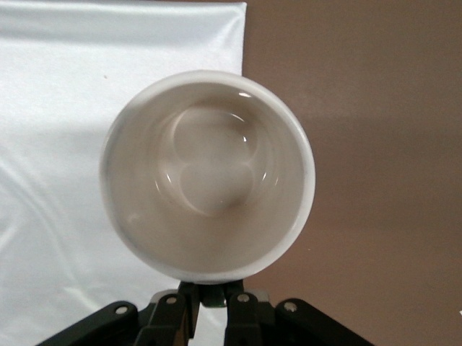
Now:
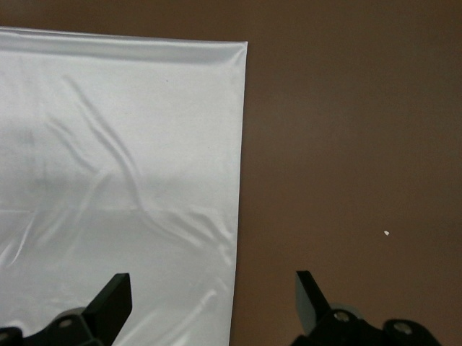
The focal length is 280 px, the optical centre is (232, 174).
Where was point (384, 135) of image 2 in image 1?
out of view
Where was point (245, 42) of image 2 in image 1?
[244, 4]
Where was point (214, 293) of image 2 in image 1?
out of view
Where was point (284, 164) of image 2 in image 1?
hidden
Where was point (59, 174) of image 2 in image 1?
out of view
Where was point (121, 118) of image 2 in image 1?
[32, 143]
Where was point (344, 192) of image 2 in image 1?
[401, 255]
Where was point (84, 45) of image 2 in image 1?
out of view
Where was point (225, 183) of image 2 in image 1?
hidden
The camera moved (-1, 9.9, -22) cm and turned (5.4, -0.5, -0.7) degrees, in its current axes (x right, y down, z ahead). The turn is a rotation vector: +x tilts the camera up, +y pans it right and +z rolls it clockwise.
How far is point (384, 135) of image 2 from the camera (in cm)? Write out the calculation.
Match in image 1: out of view, so can't triangulate
Depth ≈ 54.3 cm
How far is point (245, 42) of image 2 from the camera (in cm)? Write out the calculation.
Match in image 1: (244, 4)
Lens distortion: small
Without the rotation = (244, 4) rotated by (-5.4, 0.5, 0.7) degrees = (248, 38)
Shift in y = 38 - 42 = -4 px, too small to triangulate
Depth ≈ 52.3 cm
